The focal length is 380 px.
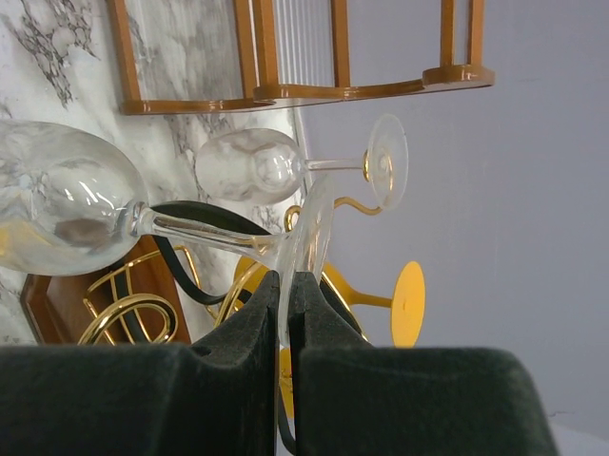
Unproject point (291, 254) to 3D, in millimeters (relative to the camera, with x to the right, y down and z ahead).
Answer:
(-6, 9, 144)

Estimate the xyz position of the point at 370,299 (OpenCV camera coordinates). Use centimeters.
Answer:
(5.6, 6.1, 32.4)

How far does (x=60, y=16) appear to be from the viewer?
12.40 inches

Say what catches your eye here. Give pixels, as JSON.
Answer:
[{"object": "clear wine glass", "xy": [62, 199]}]

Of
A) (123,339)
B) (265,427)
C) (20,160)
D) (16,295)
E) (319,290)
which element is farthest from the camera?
(123,339)

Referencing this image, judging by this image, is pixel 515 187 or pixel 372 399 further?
pixel 515 187

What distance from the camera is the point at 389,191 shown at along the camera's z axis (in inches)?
10.98

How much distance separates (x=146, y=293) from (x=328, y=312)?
34.0cm

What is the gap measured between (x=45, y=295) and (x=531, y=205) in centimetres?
56.4

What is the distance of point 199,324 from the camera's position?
477 millimetres

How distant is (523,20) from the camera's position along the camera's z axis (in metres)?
0.426

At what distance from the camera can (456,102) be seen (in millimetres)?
499

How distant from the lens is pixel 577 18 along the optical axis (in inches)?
15.83

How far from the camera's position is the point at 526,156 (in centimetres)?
48.0

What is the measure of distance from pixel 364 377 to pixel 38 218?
15.7 cm

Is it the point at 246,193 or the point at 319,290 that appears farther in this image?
the point at 246,193

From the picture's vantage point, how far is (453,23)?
25.7 centimetres

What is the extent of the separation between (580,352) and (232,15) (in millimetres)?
676
